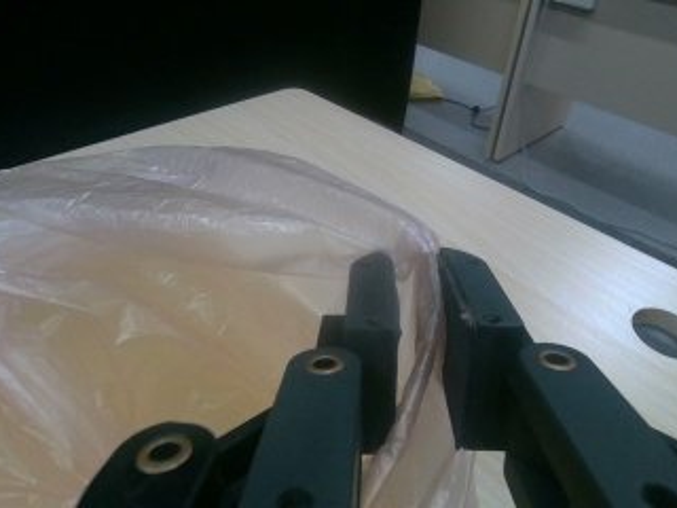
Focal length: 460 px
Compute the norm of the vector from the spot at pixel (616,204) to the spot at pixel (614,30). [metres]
My estimate is 0.607m.
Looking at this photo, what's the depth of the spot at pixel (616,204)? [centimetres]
It's 161.4cm away.
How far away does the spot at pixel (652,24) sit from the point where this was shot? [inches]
Approximately 48.5in.
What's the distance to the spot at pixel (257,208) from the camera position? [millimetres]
205mm or so.
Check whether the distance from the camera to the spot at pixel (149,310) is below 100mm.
nope
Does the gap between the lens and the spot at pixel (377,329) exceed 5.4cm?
yep
